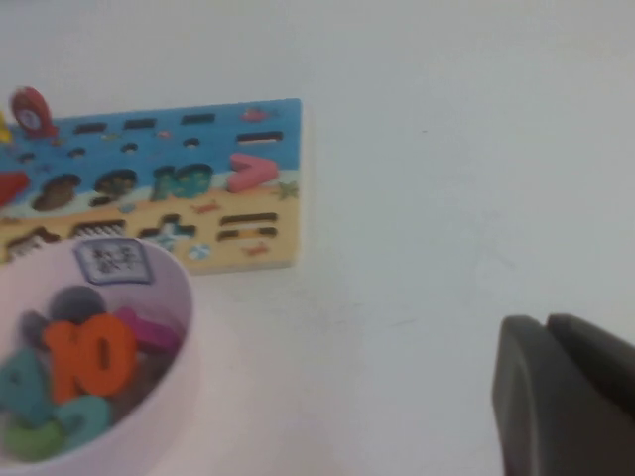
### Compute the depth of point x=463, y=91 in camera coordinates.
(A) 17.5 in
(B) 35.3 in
A

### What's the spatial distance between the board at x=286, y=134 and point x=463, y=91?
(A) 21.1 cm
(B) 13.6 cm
B

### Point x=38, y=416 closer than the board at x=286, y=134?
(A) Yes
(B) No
A

